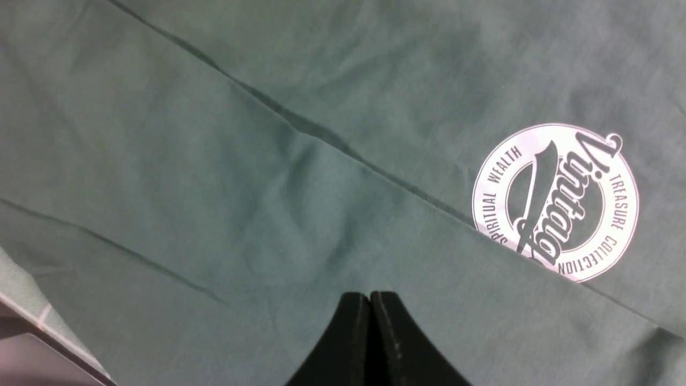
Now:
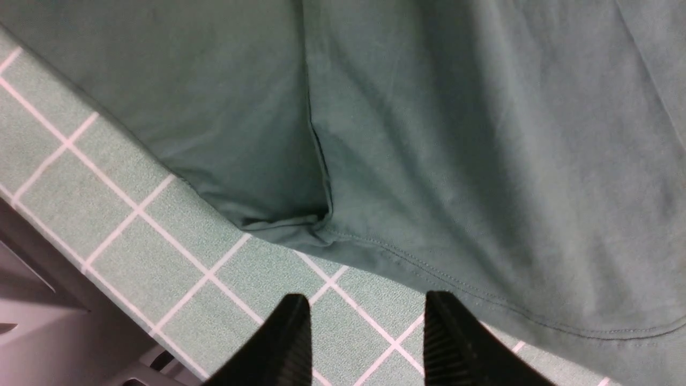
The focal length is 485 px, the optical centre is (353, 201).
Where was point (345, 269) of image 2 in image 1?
hidden
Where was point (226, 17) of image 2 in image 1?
[191, 120]
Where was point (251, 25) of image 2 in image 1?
[213, 121]
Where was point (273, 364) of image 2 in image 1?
on the gripper
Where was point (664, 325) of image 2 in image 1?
out of view
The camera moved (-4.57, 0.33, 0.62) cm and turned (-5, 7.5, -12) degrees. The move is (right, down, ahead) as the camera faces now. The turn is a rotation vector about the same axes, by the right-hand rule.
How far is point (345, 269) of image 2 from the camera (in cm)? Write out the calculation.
In image 1: hidden, so can't triangulate
Depth by eye: about 25.4 cm
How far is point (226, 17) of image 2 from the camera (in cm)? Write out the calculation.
In image 1: (191, 120)
Lens distortion: small
With the camera's turn undone = (191, 120) rotated by (5, -7.5, 12) degrees = (140, 29)
Parallax in x = 140 - 226 = -86 px
Pixels from centre = 140 - 353 = -213 px
Depth = (focal length * move right - pixels from centre * move ahead) / parallax = (485 * (-4.57) - (-213) * 0.62) / (-86) = (-2216.45 - (-132.06)) / (-86) = -2084.39 / (-86) = 24.2 cm
